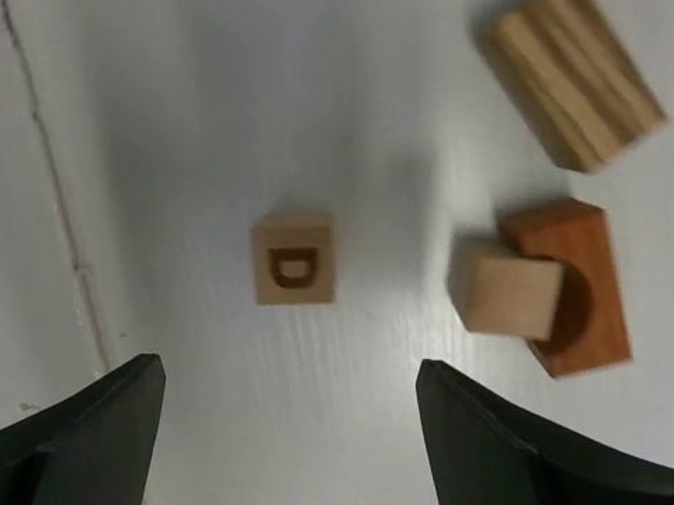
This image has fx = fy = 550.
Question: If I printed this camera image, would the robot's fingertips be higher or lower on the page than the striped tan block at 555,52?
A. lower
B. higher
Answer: A

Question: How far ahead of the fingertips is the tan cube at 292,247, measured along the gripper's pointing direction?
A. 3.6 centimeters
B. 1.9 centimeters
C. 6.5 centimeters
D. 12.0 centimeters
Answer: C

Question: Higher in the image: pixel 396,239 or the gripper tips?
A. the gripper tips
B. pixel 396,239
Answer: B

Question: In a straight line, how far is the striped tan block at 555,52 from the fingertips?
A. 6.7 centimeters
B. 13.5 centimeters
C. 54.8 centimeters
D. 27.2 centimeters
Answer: B

